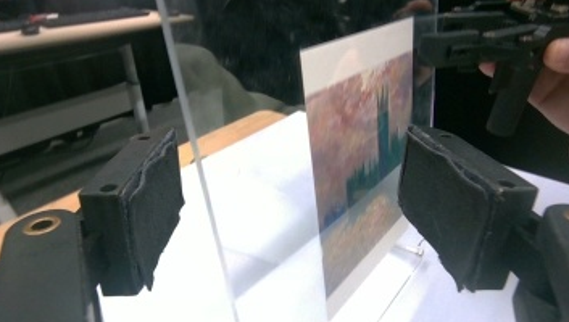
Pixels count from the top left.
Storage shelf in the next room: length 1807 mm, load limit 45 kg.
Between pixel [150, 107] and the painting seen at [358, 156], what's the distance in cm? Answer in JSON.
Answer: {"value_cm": 243.2}
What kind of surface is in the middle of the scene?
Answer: It is a white tabletop with a light wood-coloured edge.
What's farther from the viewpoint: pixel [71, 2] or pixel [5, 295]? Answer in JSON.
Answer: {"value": "pixel [71, 2]"}
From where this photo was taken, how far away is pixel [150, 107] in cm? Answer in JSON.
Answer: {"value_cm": 241.7}
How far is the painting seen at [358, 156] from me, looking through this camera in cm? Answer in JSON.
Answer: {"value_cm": 22.7}
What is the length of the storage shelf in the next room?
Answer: 1807 mm
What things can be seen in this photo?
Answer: A clear panel, a picture print, tables, black gripper jaws, part of a hand and a black device.
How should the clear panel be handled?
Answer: Gently, by its edges, to avoid smudges or scratches.
